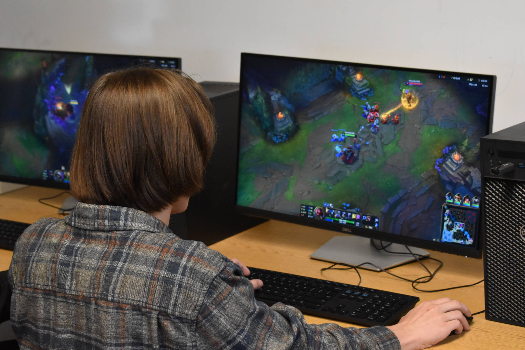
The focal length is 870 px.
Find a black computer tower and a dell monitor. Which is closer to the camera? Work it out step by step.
Black computer tower: pixel (218, 177), depth ≈ 178.7 cm
Dell monitor: pixel (364, 152), depth ≈ 161.8 cm
Compare the depths: 161.8 < 178.7
Closer: dell monitor
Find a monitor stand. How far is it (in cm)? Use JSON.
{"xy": [364, 253], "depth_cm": 170.4}
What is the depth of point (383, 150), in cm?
159.9
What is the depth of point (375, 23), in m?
1.840
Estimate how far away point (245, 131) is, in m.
1.743
